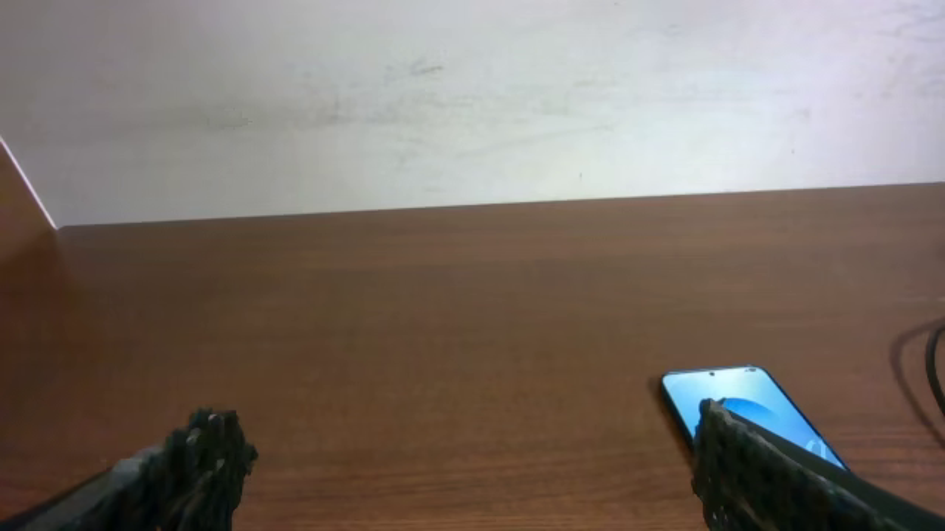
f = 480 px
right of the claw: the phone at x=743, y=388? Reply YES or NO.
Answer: YES
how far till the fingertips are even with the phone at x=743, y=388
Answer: 7.1 inches
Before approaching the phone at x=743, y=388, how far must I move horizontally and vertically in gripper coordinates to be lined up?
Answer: 7.1 inches to the right, 5.6 inches down
